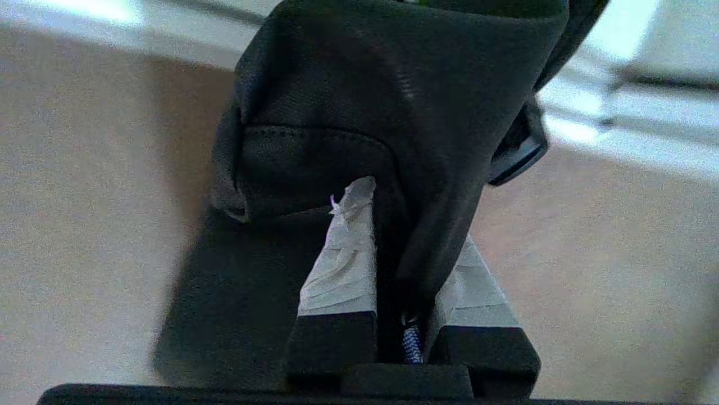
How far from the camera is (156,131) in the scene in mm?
278

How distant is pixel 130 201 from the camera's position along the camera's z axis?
0.288m

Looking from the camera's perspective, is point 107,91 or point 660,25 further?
point 660,25

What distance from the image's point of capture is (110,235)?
290 millimetres

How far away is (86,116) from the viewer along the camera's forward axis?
25.6cm

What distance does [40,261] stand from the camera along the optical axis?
272 millimetres

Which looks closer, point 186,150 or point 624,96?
point 186,150

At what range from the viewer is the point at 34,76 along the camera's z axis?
23.6 cm

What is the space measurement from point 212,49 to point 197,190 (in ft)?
0.407

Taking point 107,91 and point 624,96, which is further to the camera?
point 624,96

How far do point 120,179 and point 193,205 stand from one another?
0.056m

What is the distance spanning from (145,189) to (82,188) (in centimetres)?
4.1

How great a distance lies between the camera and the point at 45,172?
25.6cm

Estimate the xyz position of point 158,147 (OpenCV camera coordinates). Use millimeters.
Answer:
(-156, -49, 283)

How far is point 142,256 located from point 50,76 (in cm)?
14.5

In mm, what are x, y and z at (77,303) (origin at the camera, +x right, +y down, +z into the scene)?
(-228, 74, 293)

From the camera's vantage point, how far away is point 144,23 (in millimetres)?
214
